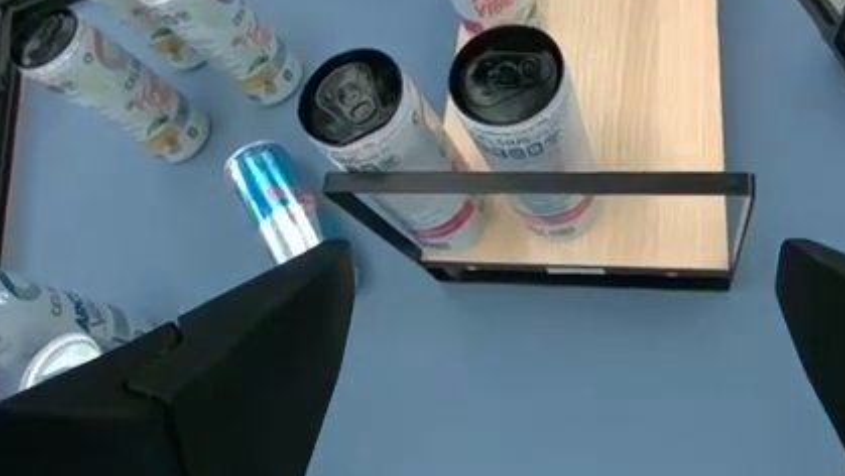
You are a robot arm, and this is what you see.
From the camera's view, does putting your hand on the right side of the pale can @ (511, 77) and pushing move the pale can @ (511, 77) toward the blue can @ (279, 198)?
Yes
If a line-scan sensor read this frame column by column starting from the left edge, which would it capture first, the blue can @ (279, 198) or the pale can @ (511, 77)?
The blue can
